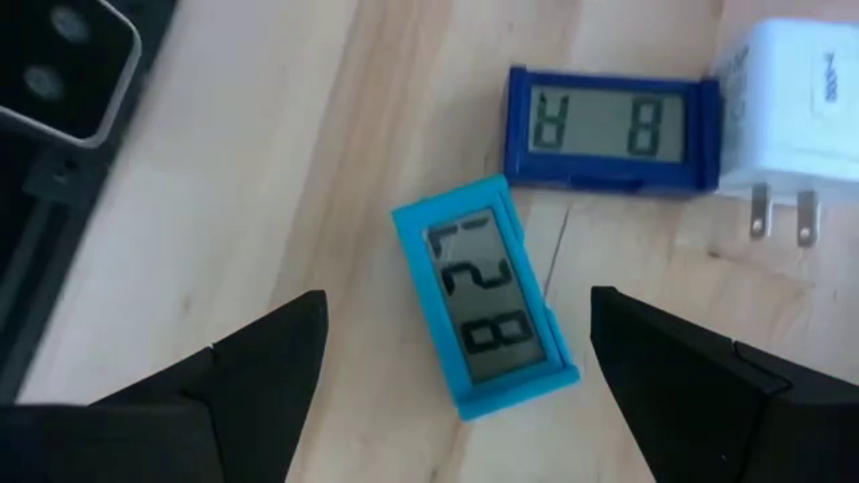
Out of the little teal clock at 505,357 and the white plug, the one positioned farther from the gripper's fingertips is the white plug.
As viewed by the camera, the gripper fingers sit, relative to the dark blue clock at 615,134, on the left.
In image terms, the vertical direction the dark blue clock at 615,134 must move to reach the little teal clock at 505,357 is down.
